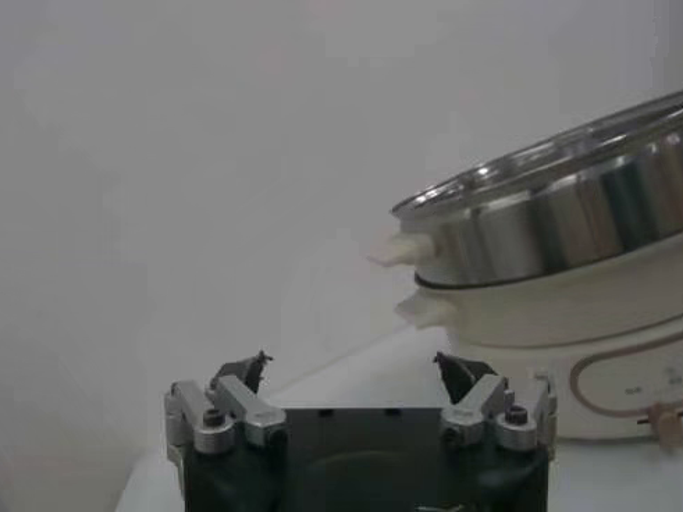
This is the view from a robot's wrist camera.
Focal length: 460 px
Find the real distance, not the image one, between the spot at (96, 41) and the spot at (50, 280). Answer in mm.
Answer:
Around 327 millimeters, point to point.
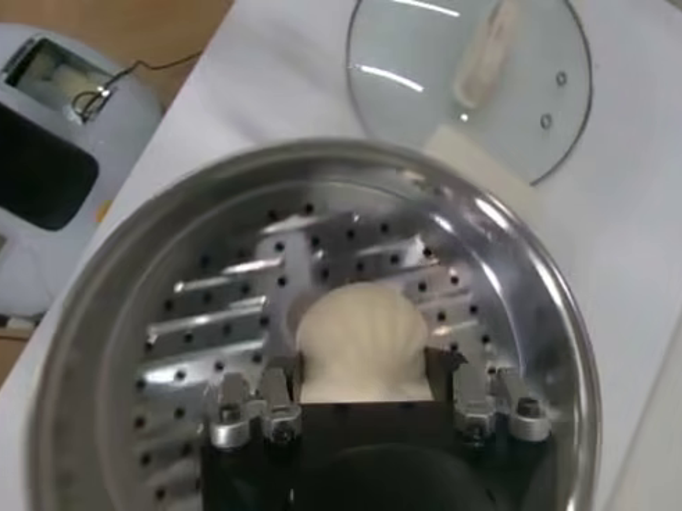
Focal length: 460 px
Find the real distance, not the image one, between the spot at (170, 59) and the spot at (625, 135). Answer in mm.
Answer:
Around 1178 millimeters, point to point.
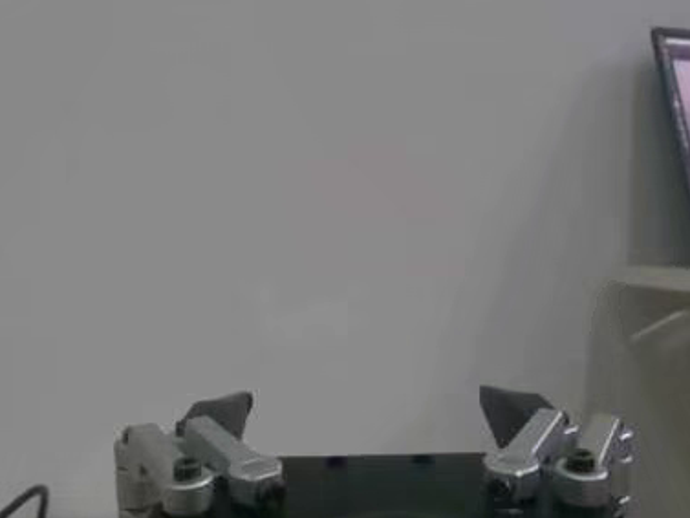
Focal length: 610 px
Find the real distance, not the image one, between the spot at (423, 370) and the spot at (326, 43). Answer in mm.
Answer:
Around 330 millimeters, point to point.
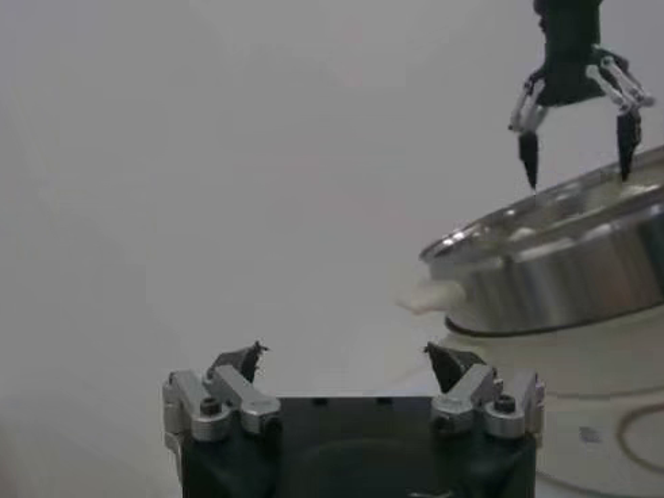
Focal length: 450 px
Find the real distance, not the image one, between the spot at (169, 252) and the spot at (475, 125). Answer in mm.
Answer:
Around 544 millimeters, point to point.
